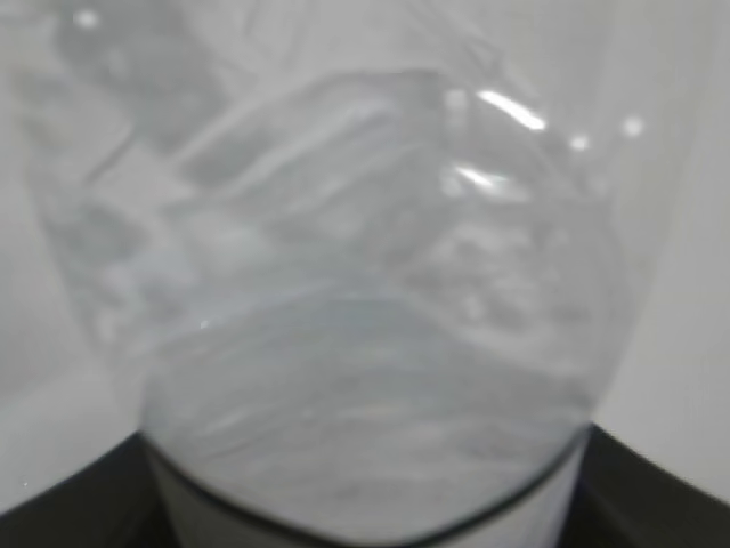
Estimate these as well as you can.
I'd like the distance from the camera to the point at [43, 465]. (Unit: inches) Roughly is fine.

about 9 in

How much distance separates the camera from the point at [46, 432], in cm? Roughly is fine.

about 25 cm

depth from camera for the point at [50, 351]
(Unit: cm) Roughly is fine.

about 27 cm

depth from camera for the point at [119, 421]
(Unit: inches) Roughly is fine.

about 11 in

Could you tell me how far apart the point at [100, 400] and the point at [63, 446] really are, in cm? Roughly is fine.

about 3 cm

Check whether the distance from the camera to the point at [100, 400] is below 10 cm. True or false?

false

